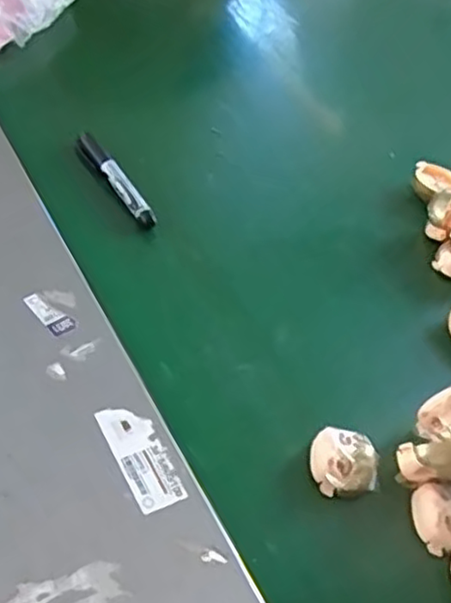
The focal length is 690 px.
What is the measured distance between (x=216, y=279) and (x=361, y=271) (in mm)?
138

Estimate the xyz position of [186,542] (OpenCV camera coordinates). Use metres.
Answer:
(-0.023, 0.144, 0.401)

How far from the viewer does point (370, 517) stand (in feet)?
1.524

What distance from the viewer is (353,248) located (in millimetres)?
656

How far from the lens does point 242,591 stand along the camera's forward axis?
1.274 ft

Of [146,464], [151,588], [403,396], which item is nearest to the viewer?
[151,588]

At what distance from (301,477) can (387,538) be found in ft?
0.224

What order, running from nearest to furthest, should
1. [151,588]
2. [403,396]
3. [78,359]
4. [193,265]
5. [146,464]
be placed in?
[151,588], [146,464], [78,359], [403,396], [193,265]

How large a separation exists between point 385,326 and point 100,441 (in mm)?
273

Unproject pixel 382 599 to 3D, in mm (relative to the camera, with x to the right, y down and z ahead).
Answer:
(103, 194, 443)

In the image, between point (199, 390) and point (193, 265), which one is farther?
point (193, 265)

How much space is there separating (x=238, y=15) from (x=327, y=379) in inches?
42.56

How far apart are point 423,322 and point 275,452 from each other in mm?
197

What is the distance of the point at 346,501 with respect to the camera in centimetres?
46.9

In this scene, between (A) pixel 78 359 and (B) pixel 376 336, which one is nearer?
(A) pixel 78 359

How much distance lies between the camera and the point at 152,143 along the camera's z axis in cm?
147.0

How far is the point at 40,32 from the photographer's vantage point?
0.799 m

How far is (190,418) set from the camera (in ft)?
1.615

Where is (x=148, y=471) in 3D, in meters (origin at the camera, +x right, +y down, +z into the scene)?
(-0.049, 0.108, 0.429)

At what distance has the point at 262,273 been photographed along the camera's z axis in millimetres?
611

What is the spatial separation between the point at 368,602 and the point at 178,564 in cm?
13.9

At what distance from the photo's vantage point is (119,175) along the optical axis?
632mm

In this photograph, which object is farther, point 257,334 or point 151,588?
point 257,334
